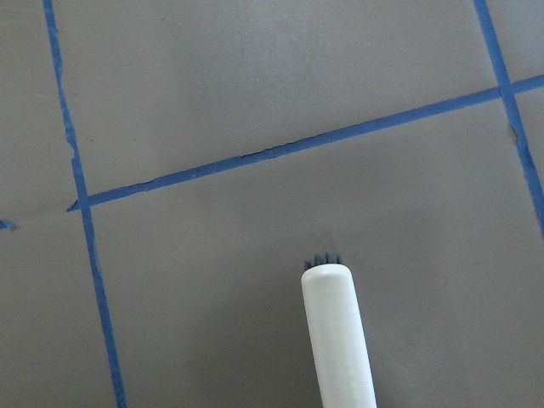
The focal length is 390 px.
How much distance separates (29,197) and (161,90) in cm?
17.2

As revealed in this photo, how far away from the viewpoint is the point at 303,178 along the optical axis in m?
0.361

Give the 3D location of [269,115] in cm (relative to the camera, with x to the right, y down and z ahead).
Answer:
(-0.3, -8.2, 36.7)

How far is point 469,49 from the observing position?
34.9 cm

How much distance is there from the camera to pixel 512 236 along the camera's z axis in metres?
0.336

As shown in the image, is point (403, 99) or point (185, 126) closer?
point (403, 99)

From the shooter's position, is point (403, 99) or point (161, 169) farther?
point (161, 169)

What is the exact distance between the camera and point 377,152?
0.353 meters

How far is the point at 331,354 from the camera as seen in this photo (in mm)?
292

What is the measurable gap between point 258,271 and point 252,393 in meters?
0.109

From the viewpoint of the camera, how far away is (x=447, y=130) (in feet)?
1.139

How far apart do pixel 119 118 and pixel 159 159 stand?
0.059 metres

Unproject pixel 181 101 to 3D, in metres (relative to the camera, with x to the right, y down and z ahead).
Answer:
(-0.088, -0.098, 0.379)

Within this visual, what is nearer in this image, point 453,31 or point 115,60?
point 453,31

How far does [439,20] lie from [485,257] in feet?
0.704

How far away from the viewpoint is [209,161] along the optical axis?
14.66 inches

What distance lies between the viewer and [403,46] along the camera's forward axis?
0.356 m

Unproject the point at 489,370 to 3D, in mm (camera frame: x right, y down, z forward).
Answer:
(183, 142, 332)

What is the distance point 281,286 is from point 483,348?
0.589ft

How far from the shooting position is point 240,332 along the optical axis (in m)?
0.360

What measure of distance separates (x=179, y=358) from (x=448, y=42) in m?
0.378
